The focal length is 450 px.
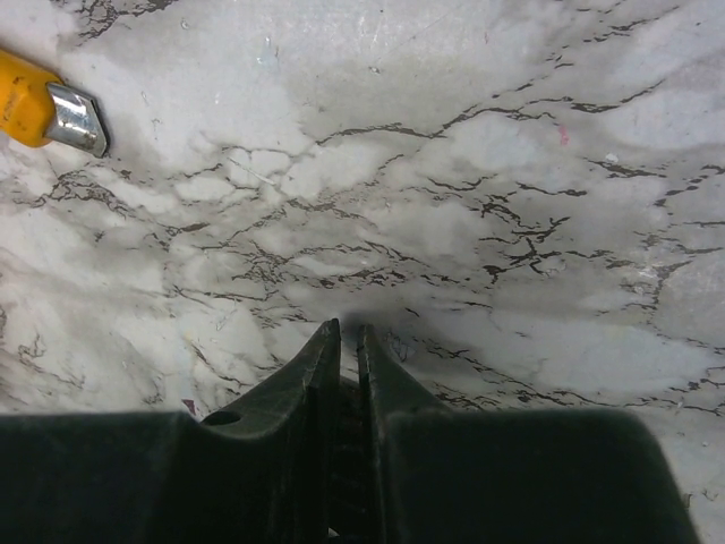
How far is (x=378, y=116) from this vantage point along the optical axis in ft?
0.394

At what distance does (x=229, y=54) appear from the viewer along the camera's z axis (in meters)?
0.128

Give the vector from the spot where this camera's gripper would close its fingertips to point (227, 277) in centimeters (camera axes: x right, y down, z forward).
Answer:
(-4.6, -1.9, 1.6)

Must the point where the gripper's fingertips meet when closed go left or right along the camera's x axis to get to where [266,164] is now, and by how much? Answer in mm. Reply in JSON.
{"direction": "left", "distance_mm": 25}

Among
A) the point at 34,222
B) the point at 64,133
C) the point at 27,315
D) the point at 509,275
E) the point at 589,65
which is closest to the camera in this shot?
the point at 589,65

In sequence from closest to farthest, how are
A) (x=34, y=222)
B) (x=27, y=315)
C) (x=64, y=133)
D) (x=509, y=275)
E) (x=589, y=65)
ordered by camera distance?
1. (x=589, y=65)
2. (x=509, y=275)
3. (x=64, y=133)
4. (x=34, y=222)
5. (x=27, y=315)

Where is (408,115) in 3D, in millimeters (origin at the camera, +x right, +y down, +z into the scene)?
(11, -42, 117)

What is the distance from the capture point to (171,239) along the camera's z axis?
16.7 cm

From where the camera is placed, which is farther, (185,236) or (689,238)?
(185,236)

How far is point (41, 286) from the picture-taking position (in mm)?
211

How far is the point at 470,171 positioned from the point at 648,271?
0.052m

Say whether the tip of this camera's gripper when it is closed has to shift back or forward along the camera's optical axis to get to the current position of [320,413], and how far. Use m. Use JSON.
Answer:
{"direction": "back", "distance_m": 0.038}

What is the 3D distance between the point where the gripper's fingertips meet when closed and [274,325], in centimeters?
3.3

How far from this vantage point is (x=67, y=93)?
0.491 feet

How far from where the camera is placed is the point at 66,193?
7.01 inches

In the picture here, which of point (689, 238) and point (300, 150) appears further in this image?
point (300, 150)

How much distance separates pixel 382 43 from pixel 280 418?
0.305 ft

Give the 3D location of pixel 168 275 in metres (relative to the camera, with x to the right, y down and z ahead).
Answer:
(-0.079, 0.000, 0.176)

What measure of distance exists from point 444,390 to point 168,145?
0.410 ft

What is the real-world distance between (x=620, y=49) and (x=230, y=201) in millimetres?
117

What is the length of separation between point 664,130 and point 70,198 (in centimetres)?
20.3

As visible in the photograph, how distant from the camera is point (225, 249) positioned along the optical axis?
15.9 cm

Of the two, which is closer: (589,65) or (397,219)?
(589,65)

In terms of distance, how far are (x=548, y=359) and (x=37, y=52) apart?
19.9 centimetres

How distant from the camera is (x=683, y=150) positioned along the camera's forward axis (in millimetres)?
98

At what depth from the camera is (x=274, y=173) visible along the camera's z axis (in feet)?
0.457

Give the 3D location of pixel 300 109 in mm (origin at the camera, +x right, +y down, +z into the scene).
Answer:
(-19, -48, 127)
